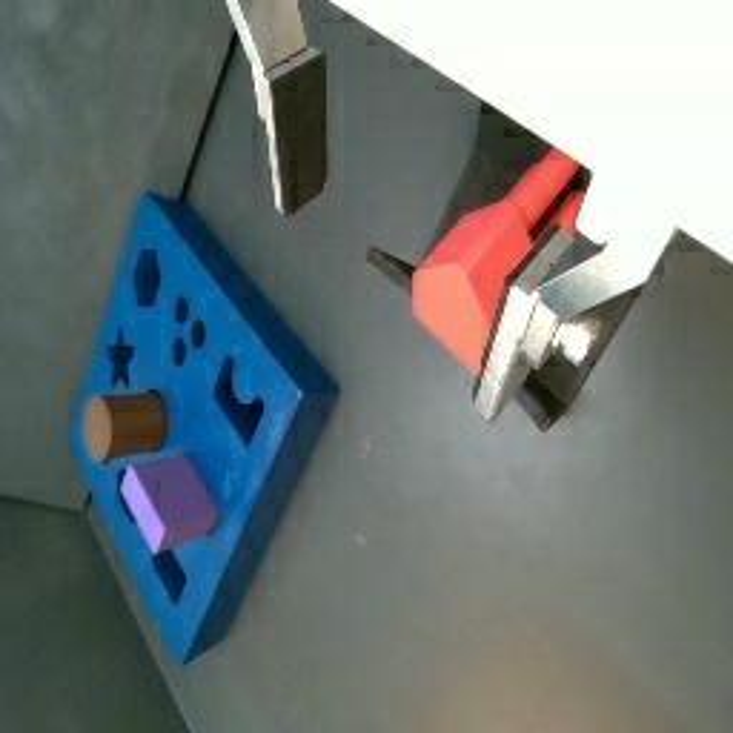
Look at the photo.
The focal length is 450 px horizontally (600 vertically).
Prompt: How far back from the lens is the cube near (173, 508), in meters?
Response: 0.332 m.

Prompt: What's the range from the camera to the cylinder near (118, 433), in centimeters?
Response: 35.4 cm.

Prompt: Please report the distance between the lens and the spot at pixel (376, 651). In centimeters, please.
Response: 34.3 cm.

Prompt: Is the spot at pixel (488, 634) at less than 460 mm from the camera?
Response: Yes.

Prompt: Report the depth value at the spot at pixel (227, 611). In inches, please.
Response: 15.8 in.

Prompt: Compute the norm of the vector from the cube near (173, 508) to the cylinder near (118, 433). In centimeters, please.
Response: 6.9 cm.

